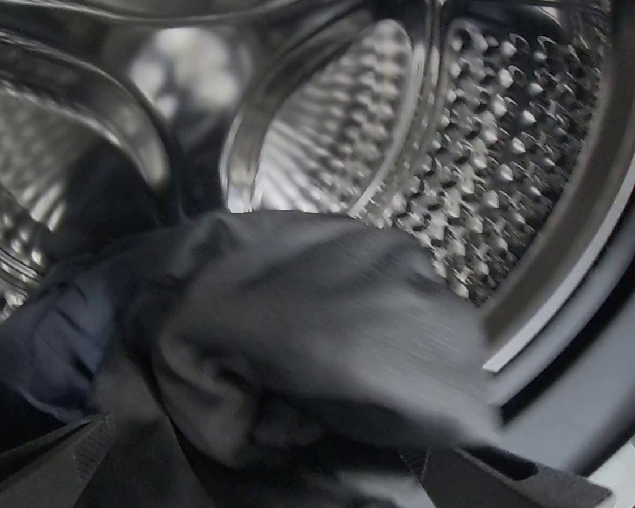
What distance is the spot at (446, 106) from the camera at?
29.5 cm
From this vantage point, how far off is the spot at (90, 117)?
15.7 cm
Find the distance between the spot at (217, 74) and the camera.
18.1 cm
